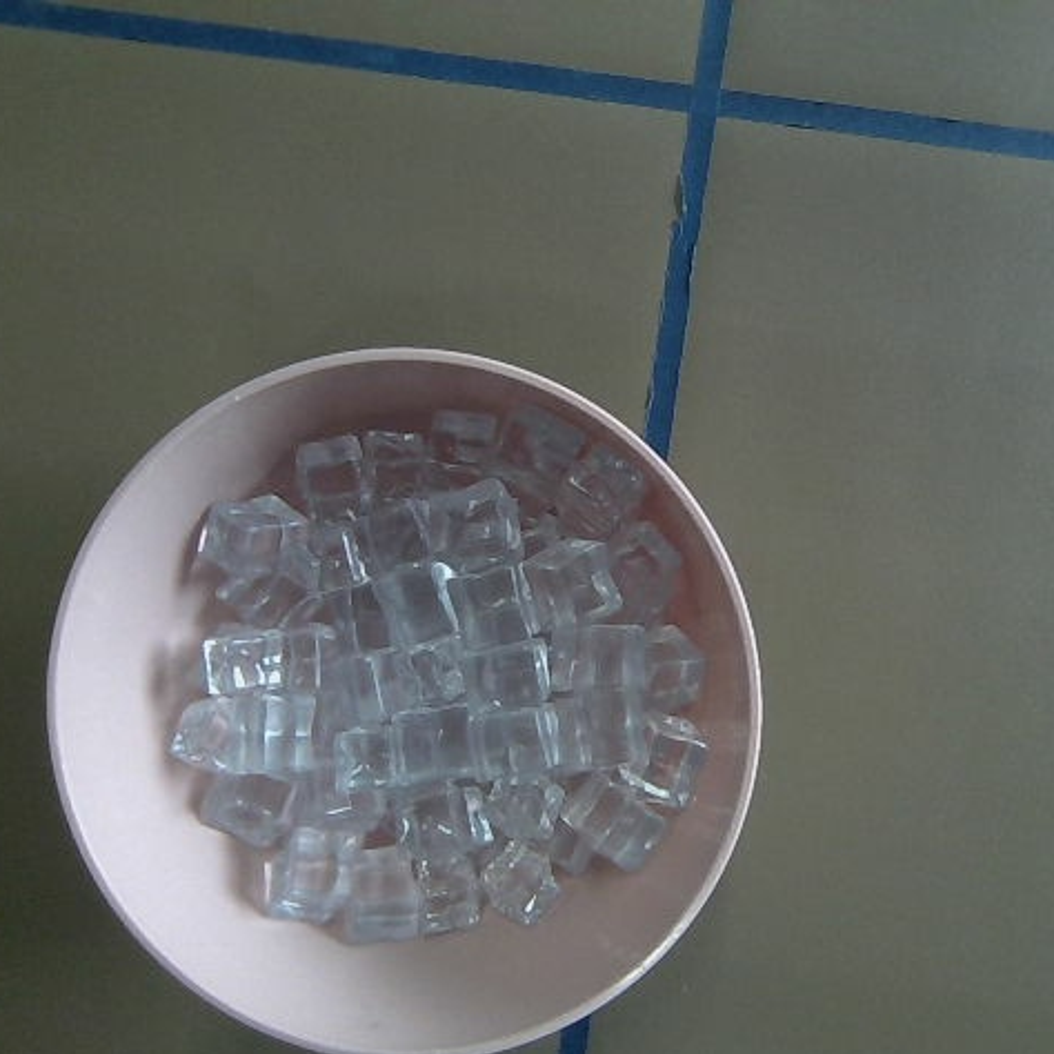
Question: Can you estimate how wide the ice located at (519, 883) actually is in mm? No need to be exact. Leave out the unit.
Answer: 24

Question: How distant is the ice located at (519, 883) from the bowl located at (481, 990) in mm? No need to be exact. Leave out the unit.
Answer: 36

